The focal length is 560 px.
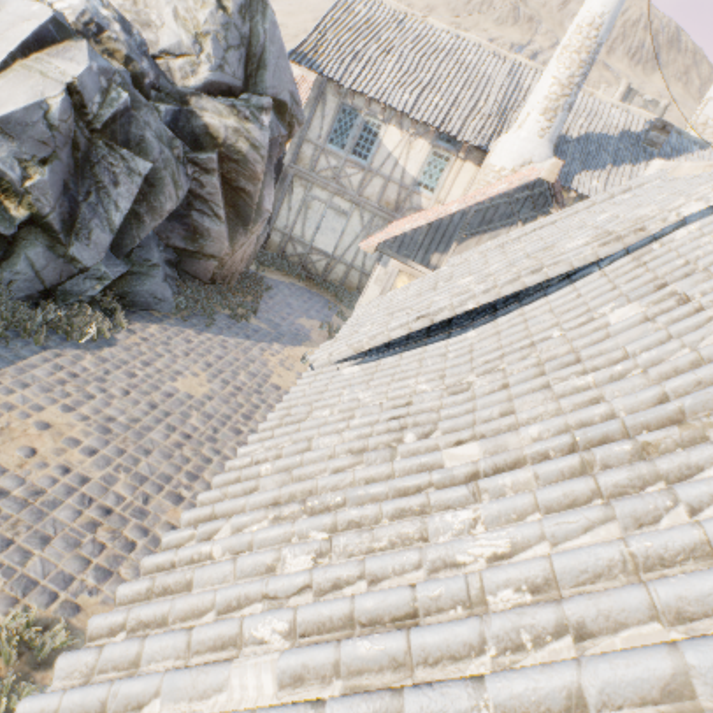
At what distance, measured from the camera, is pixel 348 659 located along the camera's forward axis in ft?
5.05

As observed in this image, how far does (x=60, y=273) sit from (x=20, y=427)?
3.72 m

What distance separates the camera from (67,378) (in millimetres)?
8396

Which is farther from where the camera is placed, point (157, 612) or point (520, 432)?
point (520, 432)

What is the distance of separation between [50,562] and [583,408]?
558 centimetres

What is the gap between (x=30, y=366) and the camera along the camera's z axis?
8.25m

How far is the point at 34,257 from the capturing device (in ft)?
31.3

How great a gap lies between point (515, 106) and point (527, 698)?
18071 millimetres

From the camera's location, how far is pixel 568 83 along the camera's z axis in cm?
1436

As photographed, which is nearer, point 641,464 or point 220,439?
point 641,464

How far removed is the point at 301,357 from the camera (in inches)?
500

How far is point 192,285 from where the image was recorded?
12870 millimetres

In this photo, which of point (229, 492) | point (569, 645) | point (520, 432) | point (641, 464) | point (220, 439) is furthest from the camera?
point (220, 439)

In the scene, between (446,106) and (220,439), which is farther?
(446,106)

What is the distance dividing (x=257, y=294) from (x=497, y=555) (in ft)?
44.4

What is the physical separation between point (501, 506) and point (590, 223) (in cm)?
442

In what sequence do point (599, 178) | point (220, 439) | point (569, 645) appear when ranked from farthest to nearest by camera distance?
point (599, 178) → point (220, 439) → point (569, 645)

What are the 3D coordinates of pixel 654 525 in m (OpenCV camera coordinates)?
(0.84, 0.47, 1.64)

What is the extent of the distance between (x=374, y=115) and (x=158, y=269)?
8.54 m

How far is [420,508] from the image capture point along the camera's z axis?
222 centimetres

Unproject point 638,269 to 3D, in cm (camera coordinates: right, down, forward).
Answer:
(186, -58, 375)

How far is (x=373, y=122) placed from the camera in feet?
54.2

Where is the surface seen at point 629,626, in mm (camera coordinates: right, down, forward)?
(618, 608, 1330)
